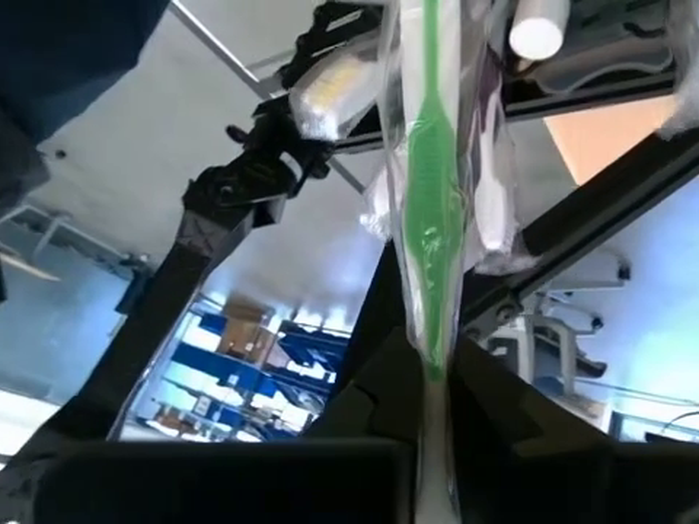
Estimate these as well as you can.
Determine whether point (265, 24) or point (420, 149) is closer to the camera. Answer in a sentence.
Between point (265, 24) and point (420, 149), the one that comes first in depth is point (420, 149).
please estimate depth for point (307, 90)
Answer in a sentence.
Seen from the camera, point (307, 90) lies at a depth of 6.1 inches.
Compared with point (565, 219), is point (514, 336) farther from the camera? Yes or no?
yes
Need to know the nearer one: point (345, 35) or point (610, 288). Answer in a sentence.
Of point (345, 35) and point (610, 288), the one in front from the camera's view is point (345, 35).
Determine the distance from point (265, 24) to point (420, 149). Answer in a sentence.
The distance of point (265, 24) from point (420, 149) is about 69.9 inches.
Estimate how far point (514, 336) lies from point (307, 90) in the physical scene. Answer in a sentence.
The direct distance between point (307, 90) and point (514, 336) works out to 76.1 inches.
Estimate the true distance between point (345, 35) and point (610, 288). Tell me briefly.
Straight-line distance, point (345, 35) to point (610, 288): 89.3 inches.
